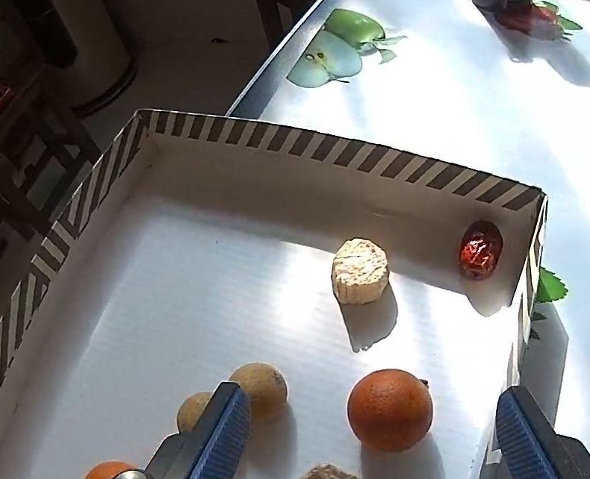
Between the red date at pixel (480, 249) and the spot at (541, 121), the one lying at greater depth is the spot at (541, 121).
By my estimate, the striped-rim white tray at pixel (348, 152) is 0.217 m from the camera.
The spot at (96, 391) sits 0.203 m from the camera.
Between the spot at (207, 336) and the spot at (160, 196), the lens is nearest to the spot at (207, 336).
Ranking the spot at (319, 317) and the spot at (364, 407) by depth, the farther comes out as the spot at (319, 317).
Measured point to point, the red date at pixel (480, 249) and the striped-rim white tray at pixel (348, 152) are 0.077 m apart.
The estimated depth of the spot at (499, 340) from the camera is 0.183 m.
